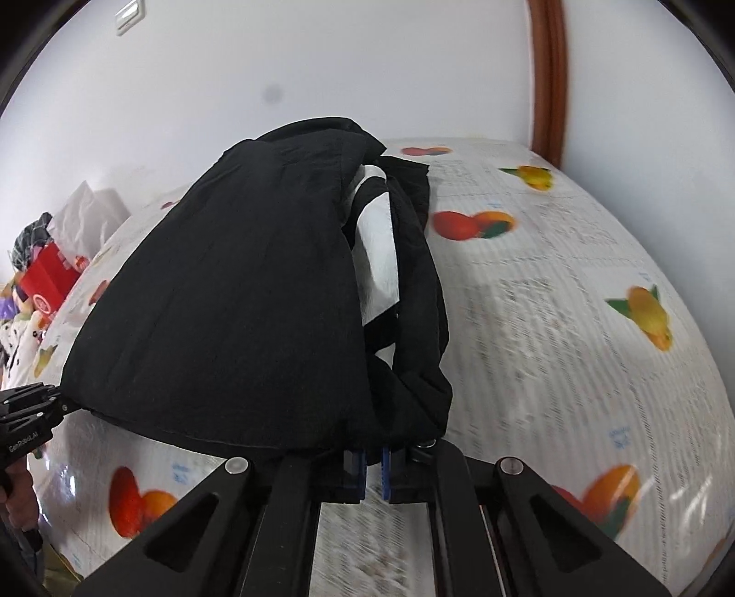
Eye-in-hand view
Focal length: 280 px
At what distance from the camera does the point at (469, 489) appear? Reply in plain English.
Measured from the camera, the point at (469, 489) is 6.0 centimetres away.
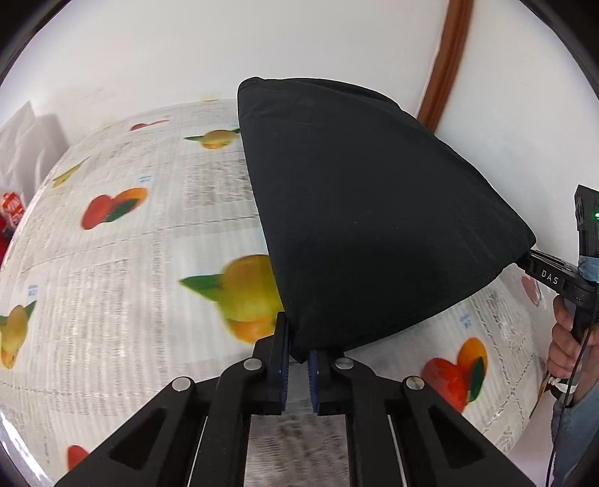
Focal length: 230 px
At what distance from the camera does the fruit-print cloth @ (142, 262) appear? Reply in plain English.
Measured from the camera, the fruit-print cloth @ (142, 262) is 13.9 centimetres away.
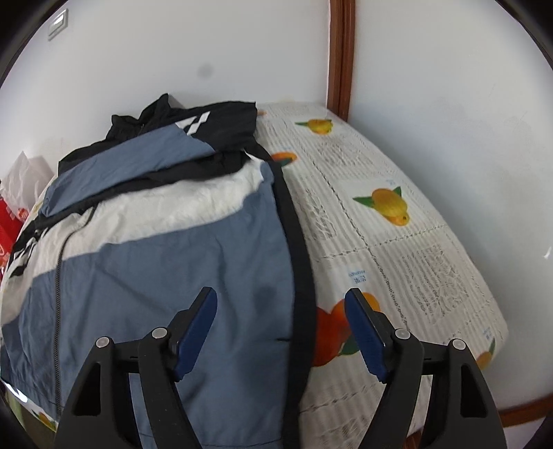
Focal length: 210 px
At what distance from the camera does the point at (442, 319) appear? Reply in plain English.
Measured from the camera, the point at (442, 319) is 15.3 centimetres away.
